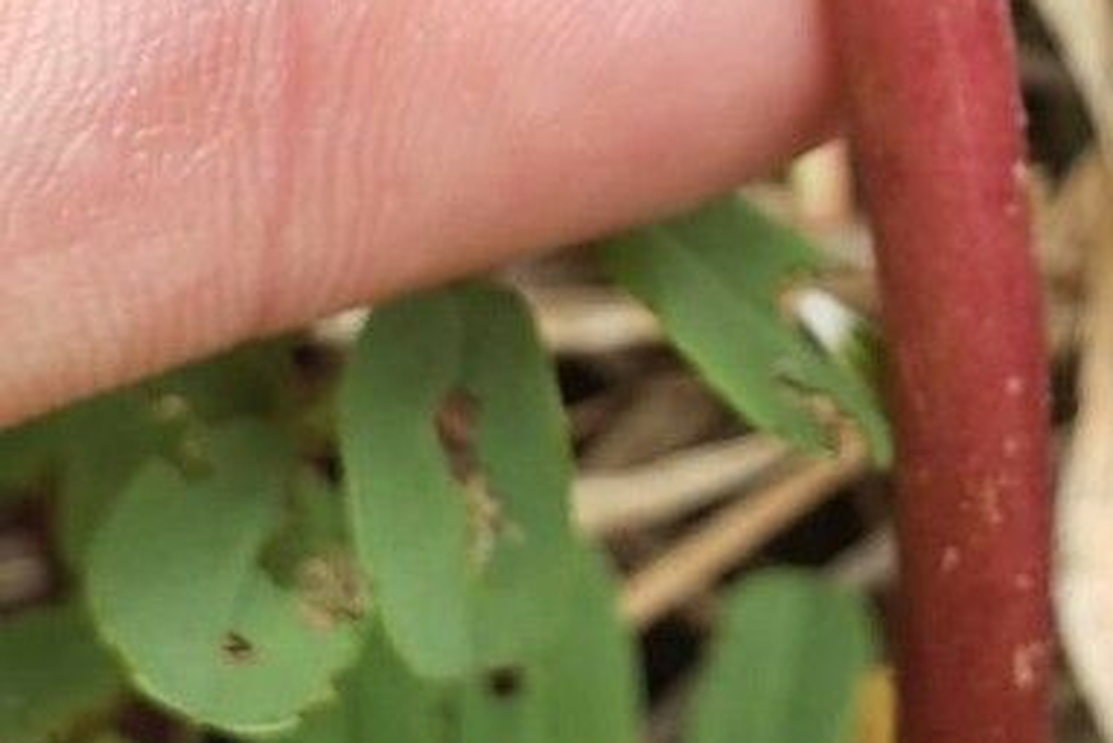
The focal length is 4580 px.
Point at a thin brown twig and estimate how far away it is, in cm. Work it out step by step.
Position in the image: (735, 537)
Edge pixels: (624, 613), (860, 450)
Size in the image = √((860 − 624)² + (613 − 450)²) = 287 px
True size ≈ 1.0 cm
Distance from the camera = focal length × true size / size in the image = 4580 × 1.0 / 287 = 16.0 cm
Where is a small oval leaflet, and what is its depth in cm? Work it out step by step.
Position in the image: (458, 479)
Edge pixels: (441, 289), (476, 674)
Size in the image = √((476 − 441)² + (674 − 289)²) = 387 px
True size ≈ 1.2 cm
Distance from the camera = focal length × true size / size in the image = 4580 × 1.2 / 387 = 14.2 cm
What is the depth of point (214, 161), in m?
0.14
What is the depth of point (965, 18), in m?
0.14
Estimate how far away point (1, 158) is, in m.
0.14
